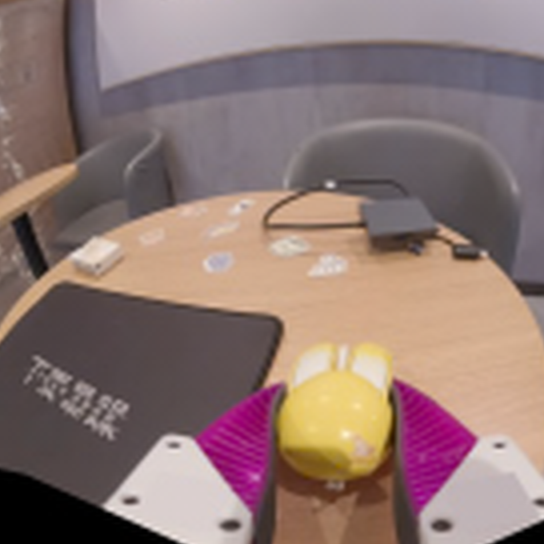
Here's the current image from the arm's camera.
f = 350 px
<question>State how much farther from the camera the black mouse mat at (110, 362) is than the small yellow mouse at (334, 422). I need it in centimetres. Just the number.</question>
<answer>13.5</answer>
<question>Distance of the small yellow mouse at (334, 422) relative to pixel (174, 310), in centimetres? Just the number.</question>
<answer>21.3</answer>
<question>I want to know how far pixel (278, 142) is from the camera. I need it in centimetres. Just the number.</question>
<answer>137.4</answer>
<question>How far does pixel (338, 278) lie from the point of view of this shot, in centimetres? Just the number.</question>
<answer>31.6</answer>
<question>How far away does pixel (434, 174) sit from the point where this was shot, in centimetres? Just the number.</question>
<answer>96.5</answer>
<question>State how much farther from the camera pixel (386, 38) is than pixel (174, 310). I need it in centimetres. Just the number.</question>
<answer>65.6</answer>
